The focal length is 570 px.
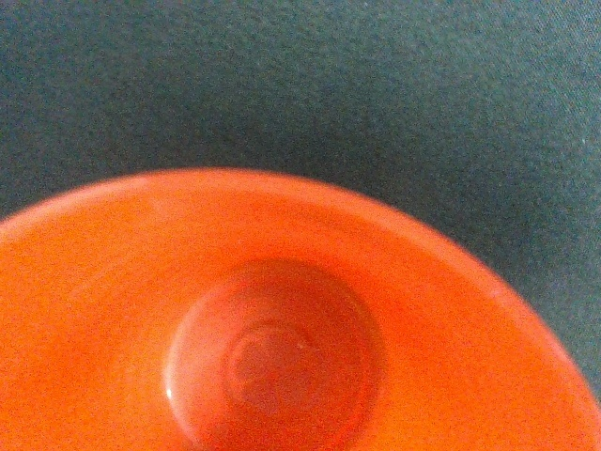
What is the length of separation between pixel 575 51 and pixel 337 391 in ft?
0.31

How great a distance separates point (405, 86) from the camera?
0.13 metres

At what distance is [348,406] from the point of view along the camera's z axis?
0.427ft

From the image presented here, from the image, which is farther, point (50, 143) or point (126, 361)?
point (50, 143)

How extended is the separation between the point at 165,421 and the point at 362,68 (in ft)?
0.30

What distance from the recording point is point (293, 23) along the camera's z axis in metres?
0.13

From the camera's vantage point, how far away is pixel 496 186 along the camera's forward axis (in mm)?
132

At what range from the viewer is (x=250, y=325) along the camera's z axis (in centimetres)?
13.1

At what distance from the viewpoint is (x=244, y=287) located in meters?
0.13

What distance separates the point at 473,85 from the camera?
133 millimetres

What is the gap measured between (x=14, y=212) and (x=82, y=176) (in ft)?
0.06

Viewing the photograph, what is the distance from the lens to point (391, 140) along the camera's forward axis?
0.13 m

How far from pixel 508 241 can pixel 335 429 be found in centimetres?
5.9

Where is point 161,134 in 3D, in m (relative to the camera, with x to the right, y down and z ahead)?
(-0.033, -0.021, 0.134)

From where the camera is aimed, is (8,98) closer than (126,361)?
No

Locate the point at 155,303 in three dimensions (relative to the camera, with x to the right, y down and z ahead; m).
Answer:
(-0.029, 0.015, 0.113)

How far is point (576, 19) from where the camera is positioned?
5.21 inches

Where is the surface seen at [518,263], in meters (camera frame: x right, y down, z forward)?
(0.050, 0.009, 0.132)

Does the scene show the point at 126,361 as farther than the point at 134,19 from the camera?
No

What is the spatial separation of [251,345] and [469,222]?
0.189 feet

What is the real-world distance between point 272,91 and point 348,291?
0.05m
